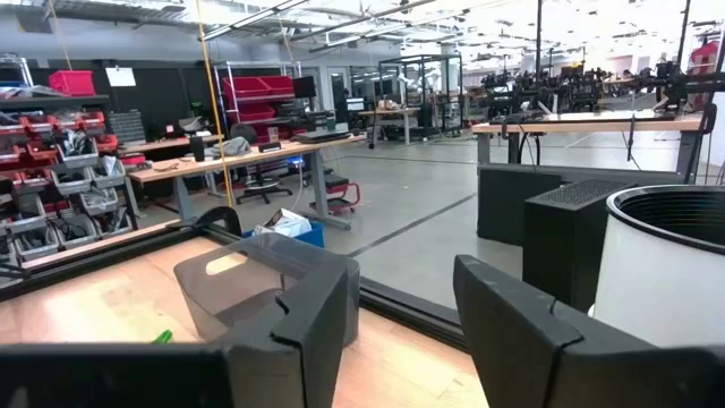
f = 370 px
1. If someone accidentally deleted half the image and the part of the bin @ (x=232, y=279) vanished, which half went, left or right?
left
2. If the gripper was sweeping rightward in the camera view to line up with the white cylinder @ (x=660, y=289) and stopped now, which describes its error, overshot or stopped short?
stopped short
